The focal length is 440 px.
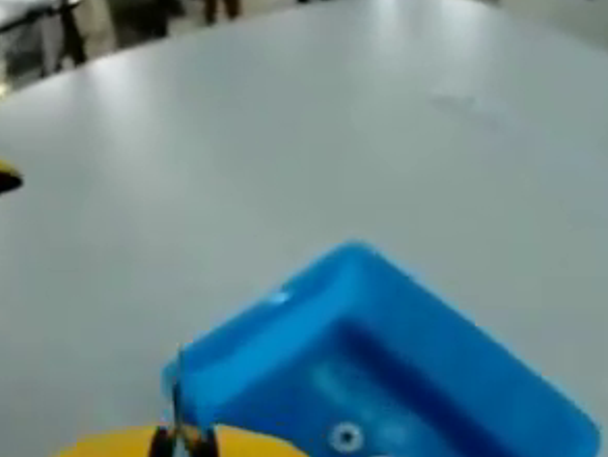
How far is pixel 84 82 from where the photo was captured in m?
0.570

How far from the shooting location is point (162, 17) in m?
1.827

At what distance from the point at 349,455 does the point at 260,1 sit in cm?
386.2

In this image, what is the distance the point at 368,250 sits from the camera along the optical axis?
23.3cm

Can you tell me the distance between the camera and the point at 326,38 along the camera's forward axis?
0.674m

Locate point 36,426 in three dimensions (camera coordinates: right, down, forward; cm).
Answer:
(-14.3, 11.7, 19.9)

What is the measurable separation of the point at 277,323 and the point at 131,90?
44.3cm

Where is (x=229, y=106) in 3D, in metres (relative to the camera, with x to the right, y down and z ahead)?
(-0.082, -0.139, 0.487)

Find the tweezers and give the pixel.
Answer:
[175, 424]

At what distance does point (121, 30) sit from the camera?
7.960 feet

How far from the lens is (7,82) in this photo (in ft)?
5.948

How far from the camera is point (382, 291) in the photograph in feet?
0.767

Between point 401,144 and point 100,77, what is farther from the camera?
point 100,77

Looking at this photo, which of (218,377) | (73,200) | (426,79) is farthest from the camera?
(426,79)

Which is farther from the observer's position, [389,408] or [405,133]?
[405,133]

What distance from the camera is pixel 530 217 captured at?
34.8 centimetres

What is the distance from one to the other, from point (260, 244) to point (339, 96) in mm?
261

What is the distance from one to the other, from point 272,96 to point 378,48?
23.6 centimetres
